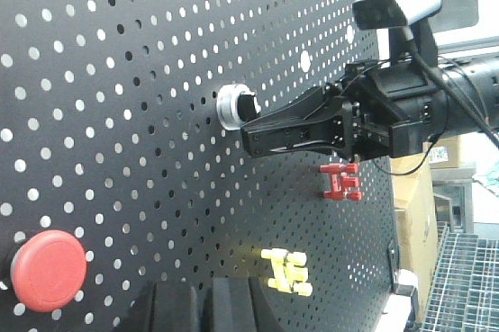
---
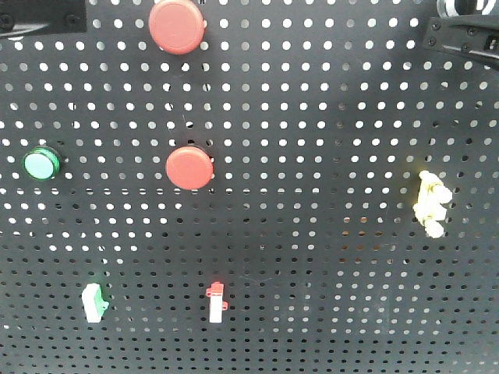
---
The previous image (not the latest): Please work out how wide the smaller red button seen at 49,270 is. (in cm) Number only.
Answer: 3.9
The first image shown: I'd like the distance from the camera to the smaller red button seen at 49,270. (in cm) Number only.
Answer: 21.6
